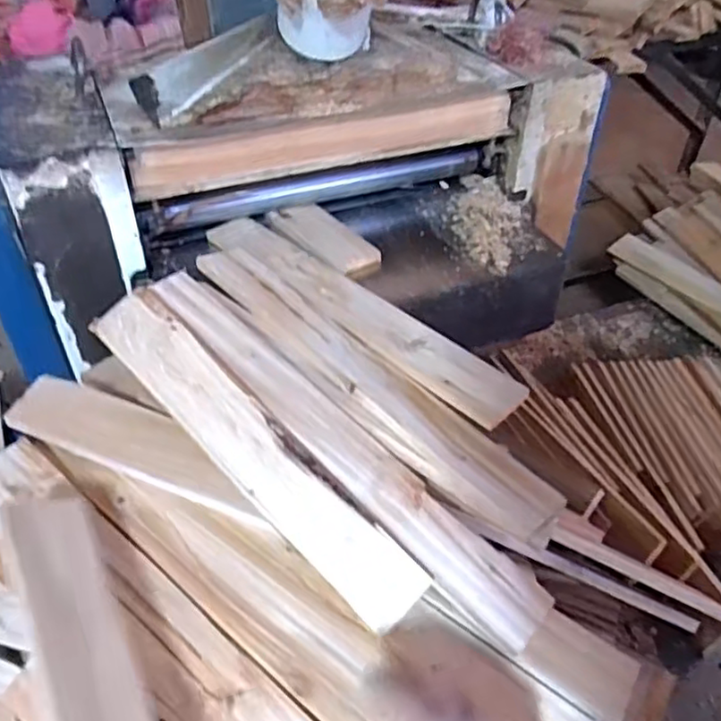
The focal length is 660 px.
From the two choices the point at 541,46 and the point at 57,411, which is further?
the point at 541,46

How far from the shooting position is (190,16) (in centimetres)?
90.4

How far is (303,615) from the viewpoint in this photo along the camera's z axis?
577mm

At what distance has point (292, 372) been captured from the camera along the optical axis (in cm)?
68.0

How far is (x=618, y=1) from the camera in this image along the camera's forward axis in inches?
51.45

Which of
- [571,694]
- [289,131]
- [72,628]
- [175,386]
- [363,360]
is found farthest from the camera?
[289,131]

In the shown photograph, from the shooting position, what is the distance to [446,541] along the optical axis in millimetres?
592

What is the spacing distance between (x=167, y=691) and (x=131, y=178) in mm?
556

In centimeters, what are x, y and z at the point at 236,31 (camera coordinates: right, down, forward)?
(-15.8, -41.9, 83.7)

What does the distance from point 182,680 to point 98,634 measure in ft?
0.33

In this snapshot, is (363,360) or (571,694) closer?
(571,694)

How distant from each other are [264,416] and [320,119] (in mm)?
413

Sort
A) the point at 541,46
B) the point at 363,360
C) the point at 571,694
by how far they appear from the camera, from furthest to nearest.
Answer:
the point at 541,46
the point at 363,360
the point at 571,694

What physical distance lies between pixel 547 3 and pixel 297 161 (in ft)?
2.82

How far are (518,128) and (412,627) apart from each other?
70.9cm

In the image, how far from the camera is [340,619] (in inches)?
22.37

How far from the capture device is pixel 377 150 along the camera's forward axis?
869 millimetres

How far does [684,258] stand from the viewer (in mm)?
1219

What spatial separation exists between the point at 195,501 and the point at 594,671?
0.39m

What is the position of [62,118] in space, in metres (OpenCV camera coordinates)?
(-0.355, -0.288, 0.779)

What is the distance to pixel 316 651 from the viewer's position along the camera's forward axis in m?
0.56

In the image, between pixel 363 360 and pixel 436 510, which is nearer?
pixel 436 510

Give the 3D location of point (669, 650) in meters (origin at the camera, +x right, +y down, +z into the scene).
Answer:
(0.353, 0.331, 0.756)
